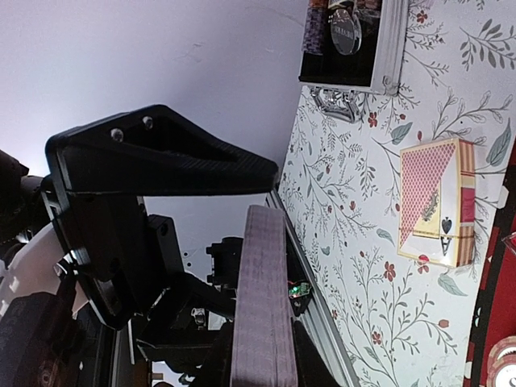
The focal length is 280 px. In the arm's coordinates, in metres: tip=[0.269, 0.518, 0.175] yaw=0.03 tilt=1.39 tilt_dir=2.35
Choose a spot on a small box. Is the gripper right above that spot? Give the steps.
Small box: at (436, 234)
Spot straight below the gripper: (263, 332)
Error right in the picture: about -0.031 m (measured in the arm's xy plane; from this camera angle, the point appears right of the landing spot)
Error up in the picture: about 0.045 m
Picture right, in the arm's axes = (cos(yaw), sin(yaw)) = (cos(0.03), sin(0.03)) = (1.000, 0.030)
Picture up, in the arm's axes = (-sin(yaw), cos(yaw)) = (-0.030, 1.000)
Move = error right * picture right + error up * picture up = -0.031 * (1.000, 0.030) + 0.045 * (-0.030, 1.000) = (-0.032, 0.044) m
New position = tip + move = (0.269, 0.518) + (-0.032, 0.044) = (0.237, 0.562) m
Distance to move = sqrt((-0.032)^2 + 0.044^2) = 0.054 m
Lined up (within 0.02 m)? 0.054 >= 0.02, so no
